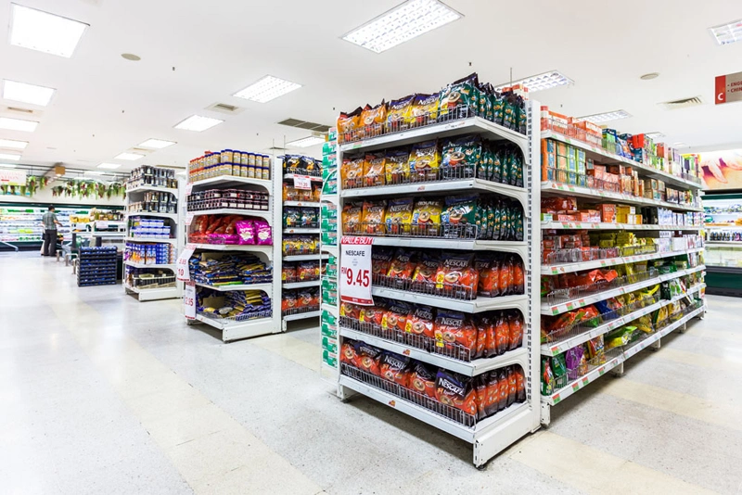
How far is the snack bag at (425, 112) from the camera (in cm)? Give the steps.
Edge pixels: (419, 93), (419, 126)
Real span ≈ 20.2 cm
Apparent span = 126 - 93 = 33 px
Focal length ≈ 390 px
Distance = focal length · real span / apparent span = 390 · 20.2 / 33 = 238.7 cm
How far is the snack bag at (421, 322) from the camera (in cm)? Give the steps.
Edge pixels: (419, 305), (419, 336)
Real span ≈ 19.4 cm
Apparent span = 336 - 305 = 31 px
Distance = focal length · real span / apparent span = 390 · 19.4 / 31 = 244.1 cm
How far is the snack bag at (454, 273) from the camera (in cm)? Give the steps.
Edge pixels: (456, 253), (456, 298)
Real span ≈ 26.2 cm
Apparent span = 298 - 253 = 45 px
Distance = focal length · real span / apparent span = 390 · 26.2 / 45 = 227.1 cm
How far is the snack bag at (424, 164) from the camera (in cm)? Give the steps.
Edge pixels: (424, 142), (424, 181)
Real span ≈ 24.0 cm
Apparent span = 181 - 142 = 39 px
Distance = focal length · real span / apparent span = 390 · 24.0 / 39 = 240.0 cm
